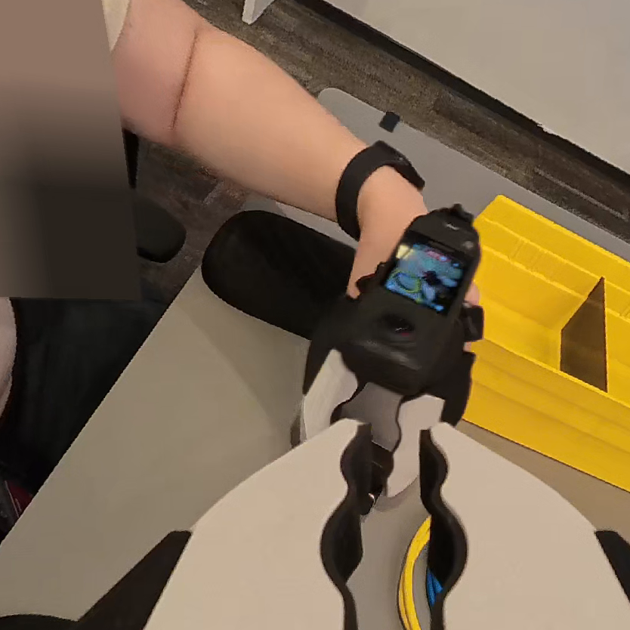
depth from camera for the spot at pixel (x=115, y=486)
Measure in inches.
15.6 in
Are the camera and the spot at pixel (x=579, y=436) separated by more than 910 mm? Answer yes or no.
no
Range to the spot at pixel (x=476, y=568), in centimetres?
8.0 cm
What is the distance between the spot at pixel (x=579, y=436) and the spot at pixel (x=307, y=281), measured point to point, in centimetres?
27.5 cm
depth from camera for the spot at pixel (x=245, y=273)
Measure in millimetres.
555 mm
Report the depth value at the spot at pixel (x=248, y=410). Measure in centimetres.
47.0 cm
